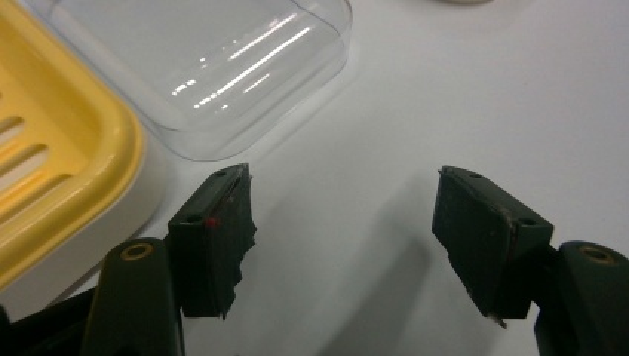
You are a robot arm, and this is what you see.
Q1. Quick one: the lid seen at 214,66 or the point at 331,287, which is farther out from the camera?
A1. The lid seen at 214,66

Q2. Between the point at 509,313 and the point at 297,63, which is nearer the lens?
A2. The point at 509,313

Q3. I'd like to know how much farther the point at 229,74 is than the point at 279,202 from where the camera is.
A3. Approximately 0.025m

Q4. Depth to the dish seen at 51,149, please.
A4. Approximately 0.113m

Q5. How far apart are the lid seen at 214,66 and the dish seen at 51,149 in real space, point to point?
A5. Approximately 0.071m

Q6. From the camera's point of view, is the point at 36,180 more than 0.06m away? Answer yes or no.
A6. Yes

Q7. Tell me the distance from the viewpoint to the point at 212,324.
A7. Approximately 0.101m

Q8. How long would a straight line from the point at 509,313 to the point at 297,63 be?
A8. Approximately 0.124m

